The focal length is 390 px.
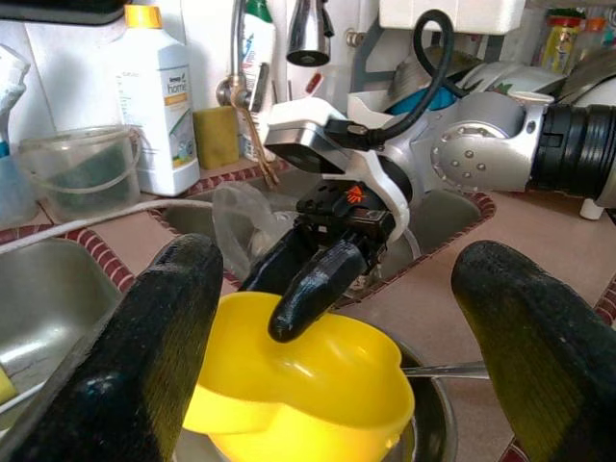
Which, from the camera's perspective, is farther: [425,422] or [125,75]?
[125,75]

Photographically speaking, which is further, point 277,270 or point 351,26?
point 351,26

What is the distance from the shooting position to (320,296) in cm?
21.5

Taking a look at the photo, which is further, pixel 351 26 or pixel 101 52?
pixel 351 26

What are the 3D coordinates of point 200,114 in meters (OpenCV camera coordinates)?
(-0.164, -0.174, 0.584)

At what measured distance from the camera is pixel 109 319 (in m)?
0.064

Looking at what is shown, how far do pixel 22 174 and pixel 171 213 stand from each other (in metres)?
0.163

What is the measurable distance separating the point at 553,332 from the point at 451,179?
221 mm

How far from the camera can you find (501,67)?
0.656 metres

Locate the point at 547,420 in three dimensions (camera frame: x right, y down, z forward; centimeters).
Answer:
(4.1, 3.3, 6.7)

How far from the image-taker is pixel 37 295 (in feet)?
1.448

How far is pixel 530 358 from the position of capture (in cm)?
7.1

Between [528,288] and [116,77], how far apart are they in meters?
0.515

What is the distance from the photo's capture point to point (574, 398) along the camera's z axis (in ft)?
0.198

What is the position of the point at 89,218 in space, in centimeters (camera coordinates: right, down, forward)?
(-25.0, -1.2, 44.1)

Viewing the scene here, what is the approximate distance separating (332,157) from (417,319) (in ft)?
0.555

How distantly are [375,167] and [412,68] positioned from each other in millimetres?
563

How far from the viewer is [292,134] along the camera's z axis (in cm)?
22.1

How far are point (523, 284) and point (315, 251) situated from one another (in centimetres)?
20.7

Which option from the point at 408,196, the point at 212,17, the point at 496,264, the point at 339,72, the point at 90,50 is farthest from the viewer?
the point at 339,72

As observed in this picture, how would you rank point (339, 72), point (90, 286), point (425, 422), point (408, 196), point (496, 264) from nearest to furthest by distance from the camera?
point (496, 264)
point (425, 422)
point (408, 196)
point (90, 286)
point (339, 72)

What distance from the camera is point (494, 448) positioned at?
22.8 cm

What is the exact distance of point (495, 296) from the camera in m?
0.082
